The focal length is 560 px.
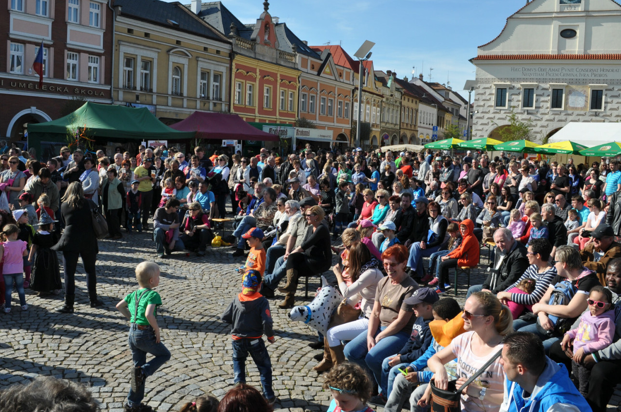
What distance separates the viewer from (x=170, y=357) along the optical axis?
5138 millimetres

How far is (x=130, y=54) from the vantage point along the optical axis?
30.4 meters

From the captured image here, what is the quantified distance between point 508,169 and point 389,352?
508 inches

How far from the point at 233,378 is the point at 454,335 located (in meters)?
2.28

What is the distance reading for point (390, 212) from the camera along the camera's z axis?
1042 cm

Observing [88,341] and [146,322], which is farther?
[88,341]

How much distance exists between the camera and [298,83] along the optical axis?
45.6m

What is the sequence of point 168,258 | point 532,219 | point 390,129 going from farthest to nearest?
point 390,129, point 168,258, point 532,219

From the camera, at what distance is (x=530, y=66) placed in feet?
136

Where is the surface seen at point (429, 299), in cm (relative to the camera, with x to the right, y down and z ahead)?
(106, 83, 498)

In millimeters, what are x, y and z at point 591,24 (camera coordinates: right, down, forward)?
(20388, -13183, 40439)

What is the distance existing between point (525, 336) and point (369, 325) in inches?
87.7

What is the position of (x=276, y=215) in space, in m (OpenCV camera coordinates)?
(-0.66, 0.17, 10.66)

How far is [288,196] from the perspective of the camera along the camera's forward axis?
495 inches

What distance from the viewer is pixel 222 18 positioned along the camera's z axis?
3865 cm

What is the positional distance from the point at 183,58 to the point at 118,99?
18.3 feet

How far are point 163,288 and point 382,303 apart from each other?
463cm

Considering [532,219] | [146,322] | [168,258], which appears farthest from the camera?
[168,258]

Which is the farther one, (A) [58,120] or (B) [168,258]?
(A) [58,120]

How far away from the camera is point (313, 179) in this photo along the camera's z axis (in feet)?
44.1

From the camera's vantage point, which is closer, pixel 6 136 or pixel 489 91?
pixel 6 136

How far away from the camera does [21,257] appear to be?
24.3 feet

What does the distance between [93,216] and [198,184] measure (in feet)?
17.0
